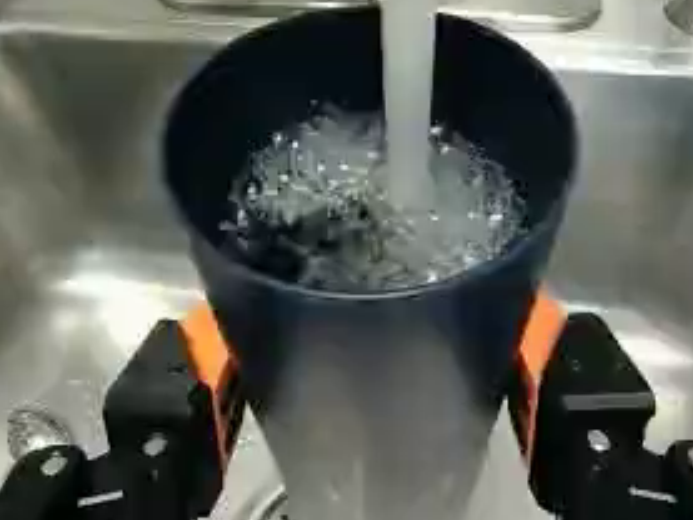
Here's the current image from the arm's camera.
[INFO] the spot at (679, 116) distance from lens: 30.6 cm
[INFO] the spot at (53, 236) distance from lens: 44.8 cm
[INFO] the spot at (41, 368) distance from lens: 44.0 cm
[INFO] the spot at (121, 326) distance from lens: 45.7 cm
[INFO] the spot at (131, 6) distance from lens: 34.6 cm
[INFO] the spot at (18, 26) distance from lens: 34.2 cm
